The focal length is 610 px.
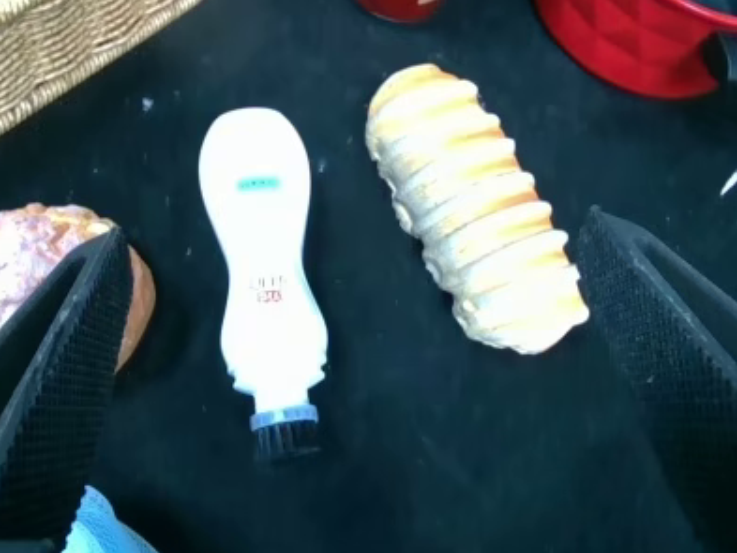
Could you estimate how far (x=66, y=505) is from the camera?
0.09 meters

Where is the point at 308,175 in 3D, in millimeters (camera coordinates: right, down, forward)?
(-27, -45, 270)

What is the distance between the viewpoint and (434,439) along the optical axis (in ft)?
0.88

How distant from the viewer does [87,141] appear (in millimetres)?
274

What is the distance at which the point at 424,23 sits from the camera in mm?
345

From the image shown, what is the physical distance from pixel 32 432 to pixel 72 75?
0.25 m

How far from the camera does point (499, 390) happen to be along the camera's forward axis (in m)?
0.28

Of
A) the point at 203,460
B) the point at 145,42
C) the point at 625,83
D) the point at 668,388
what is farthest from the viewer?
the point at 625,83

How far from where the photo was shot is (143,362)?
249 mm

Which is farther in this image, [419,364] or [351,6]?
[351,6]

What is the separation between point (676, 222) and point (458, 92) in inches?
5.56

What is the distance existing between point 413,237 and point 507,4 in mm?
169

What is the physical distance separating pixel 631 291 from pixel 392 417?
6.85 inches

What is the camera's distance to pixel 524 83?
34.6 centimetres

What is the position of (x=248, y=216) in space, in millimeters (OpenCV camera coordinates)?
(-50, -25, 246)

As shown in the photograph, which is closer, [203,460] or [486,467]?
[203,460]

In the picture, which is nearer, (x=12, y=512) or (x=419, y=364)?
(x=12, y=512)

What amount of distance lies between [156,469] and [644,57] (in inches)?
12.48

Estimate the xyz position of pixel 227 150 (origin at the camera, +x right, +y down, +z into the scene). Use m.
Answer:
(-0.061, -0.054, 0.254)

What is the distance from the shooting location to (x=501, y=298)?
0.861ft

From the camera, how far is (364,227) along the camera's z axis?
0.962 feet

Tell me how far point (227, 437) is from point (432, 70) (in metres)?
0.20

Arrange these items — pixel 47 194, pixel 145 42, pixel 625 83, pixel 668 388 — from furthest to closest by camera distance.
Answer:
pixel 625 83
pixel 145 42
pixel 47 194
pixel 668 388
